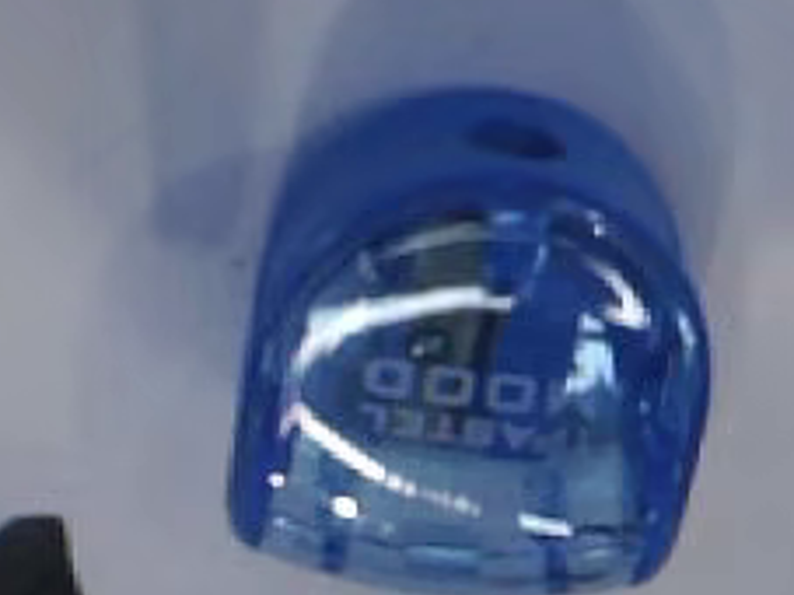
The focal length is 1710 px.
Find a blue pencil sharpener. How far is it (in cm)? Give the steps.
Pixel: (477, 386)
Opposite edges: (446, 592), (517, 96)
Apparent size = √((517 − 446)² + (592 − 96)²) = 501 px
Physical size ≈ 4.0 cm
Depth = focal length × physical size / apparent size = 1710 × 4.0 / 501 = 13.7 cm
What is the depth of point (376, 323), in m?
0.13
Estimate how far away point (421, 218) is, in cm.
12.6
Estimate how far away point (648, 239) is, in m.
0.13
